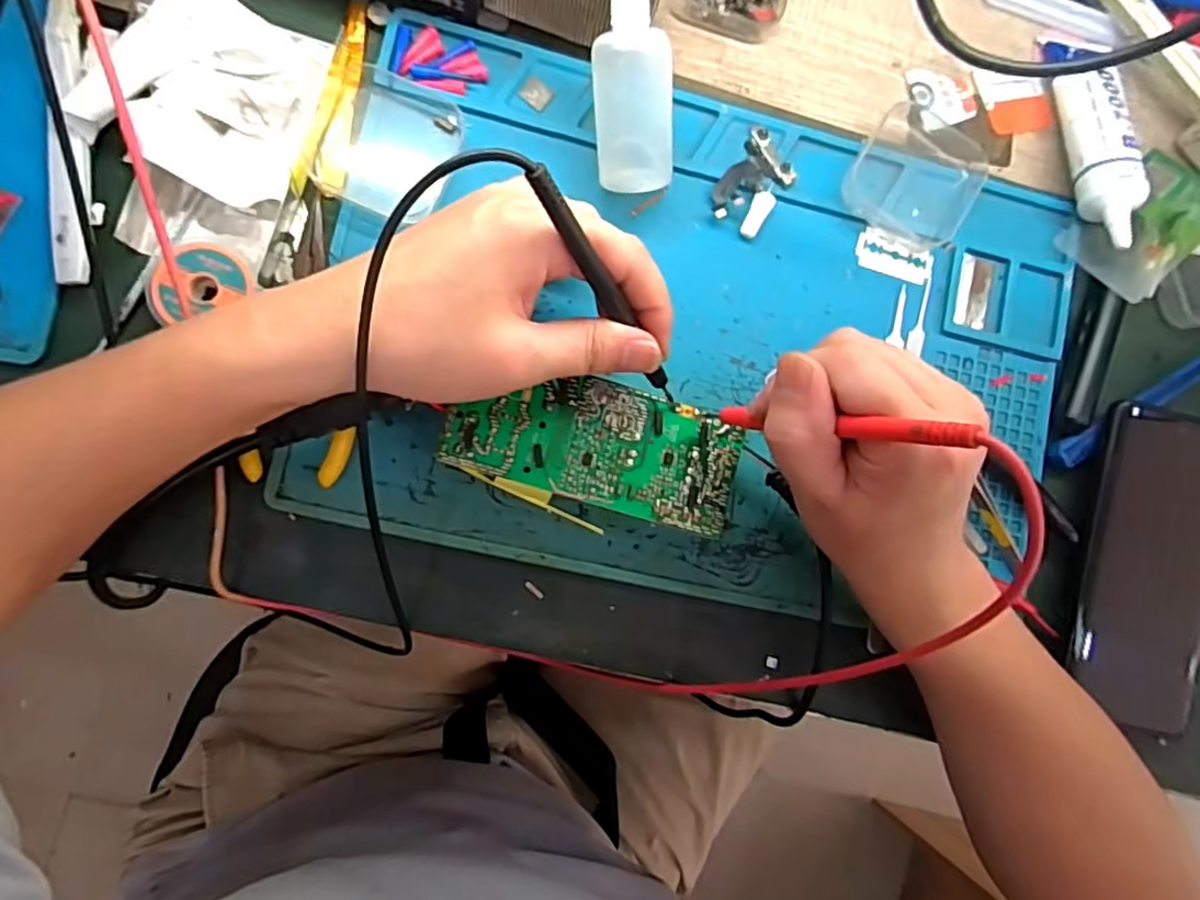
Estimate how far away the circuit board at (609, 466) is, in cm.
30.8
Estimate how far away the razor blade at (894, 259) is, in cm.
35.0
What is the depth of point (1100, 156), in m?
0.342
